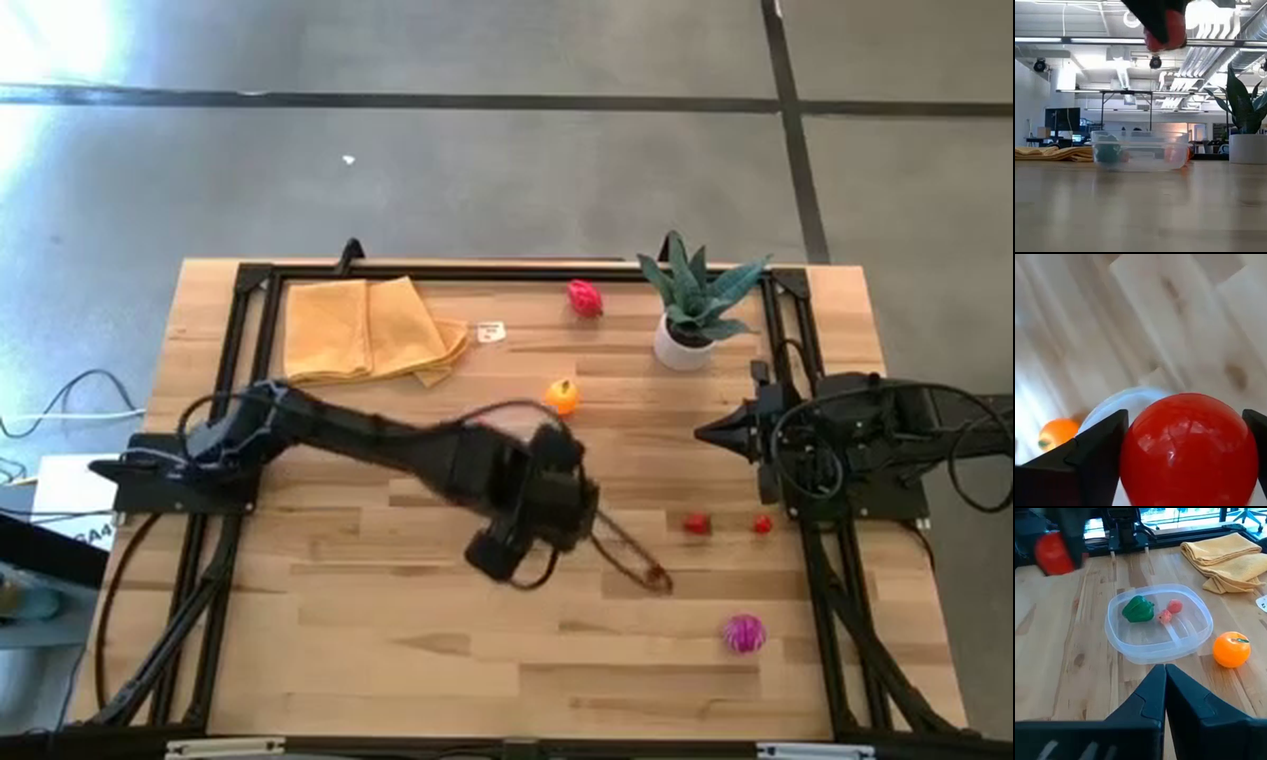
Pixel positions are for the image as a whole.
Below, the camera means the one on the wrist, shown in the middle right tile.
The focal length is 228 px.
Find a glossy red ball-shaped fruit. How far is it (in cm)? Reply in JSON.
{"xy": [1188, 446], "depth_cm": 7.3}
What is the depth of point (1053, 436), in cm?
28.5
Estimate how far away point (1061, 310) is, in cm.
30.5
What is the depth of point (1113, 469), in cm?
8.4
